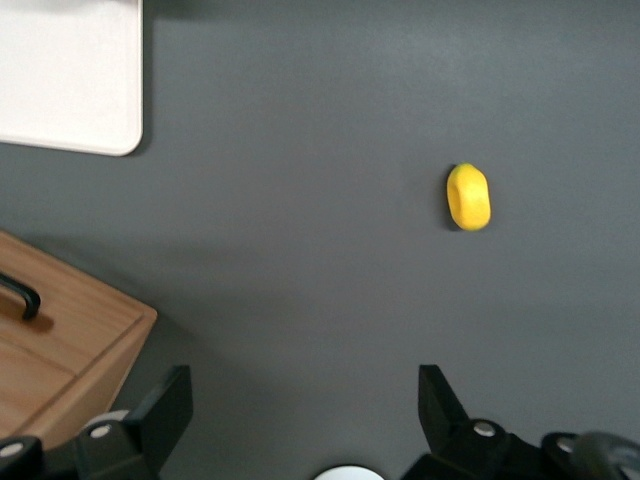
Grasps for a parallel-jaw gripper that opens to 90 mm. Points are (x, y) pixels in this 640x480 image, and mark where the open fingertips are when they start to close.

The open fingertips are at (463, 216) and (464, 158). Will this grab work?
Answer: No

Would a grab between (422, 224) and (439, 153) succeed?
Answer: No

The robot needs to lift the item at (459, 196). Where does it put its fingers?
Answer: [[459, 230], [470, 159]]

